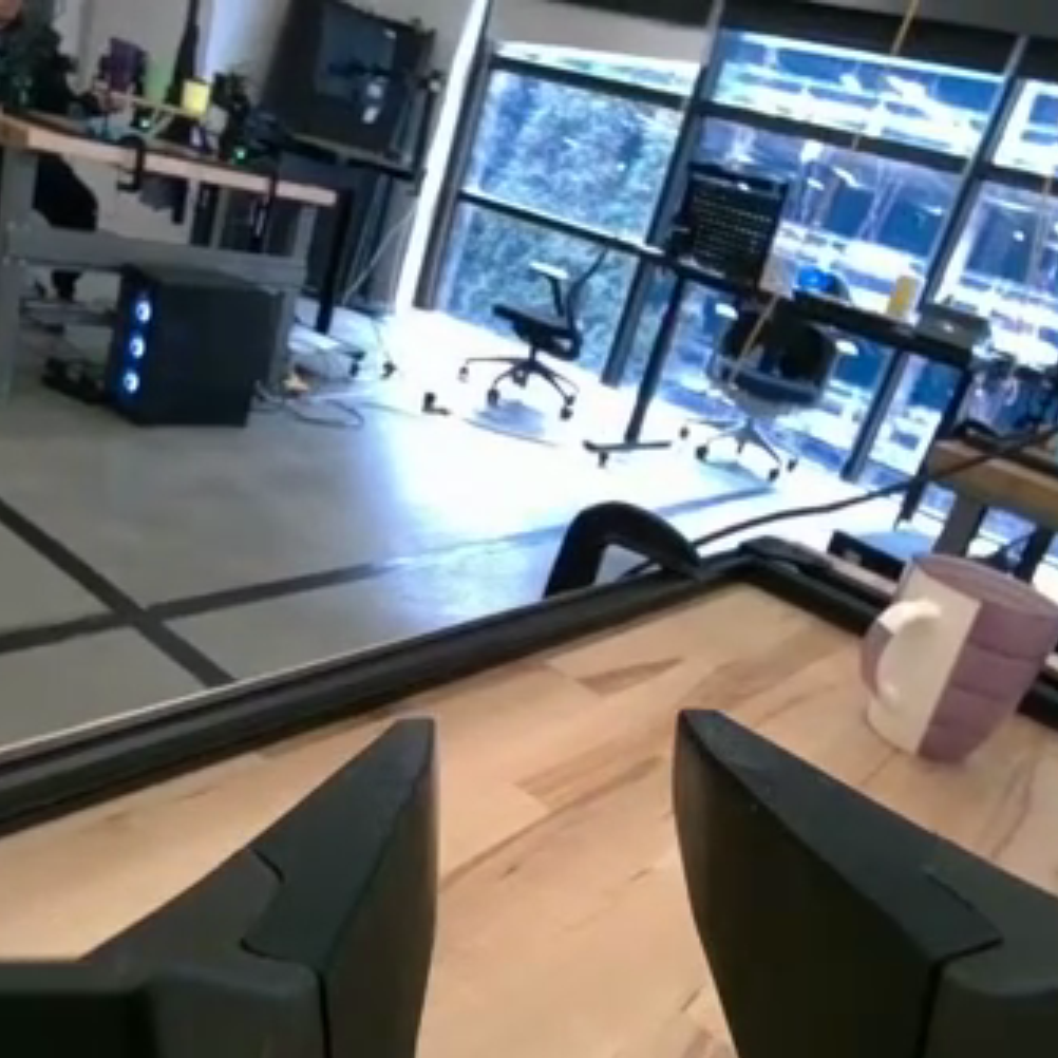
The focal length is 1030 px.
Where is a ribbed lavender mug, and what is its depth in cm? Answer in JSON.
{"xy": [958, 647], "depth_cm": 55.4}
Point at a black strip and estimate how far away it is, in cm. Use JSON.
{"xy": [36, 536], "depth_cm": 236.4}
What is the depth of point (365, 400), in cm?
417.8
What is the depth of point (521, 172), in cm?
519.0
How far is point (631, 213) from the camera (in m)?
4.92
